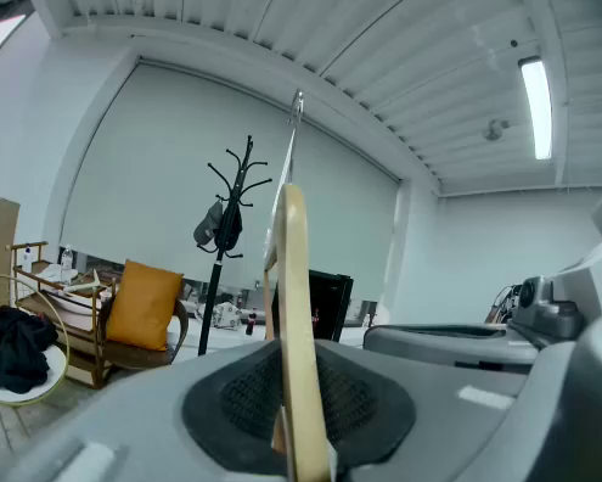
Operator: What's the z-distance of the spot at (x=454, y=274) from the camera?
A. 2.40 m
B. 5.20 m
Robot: A
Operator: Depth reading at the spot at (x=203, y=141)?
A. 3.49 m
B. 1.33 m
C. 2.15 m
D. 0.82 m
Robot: B
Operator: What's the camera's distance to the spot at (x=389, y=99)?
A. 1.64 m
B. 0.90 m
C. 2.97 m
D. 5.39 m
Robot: A
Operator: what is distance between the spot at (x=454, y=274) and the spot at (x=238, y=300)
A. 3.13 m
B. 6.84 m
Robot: A
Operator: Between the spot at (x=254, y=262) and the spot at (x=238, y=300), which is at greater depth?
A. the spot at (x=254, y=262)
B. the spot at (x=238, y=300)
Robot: B
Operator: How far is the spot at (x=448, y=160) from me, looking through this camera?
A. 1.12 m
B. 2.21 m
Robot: B
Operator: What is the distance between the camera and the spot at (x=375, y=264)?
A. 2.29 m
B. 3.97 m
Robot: A
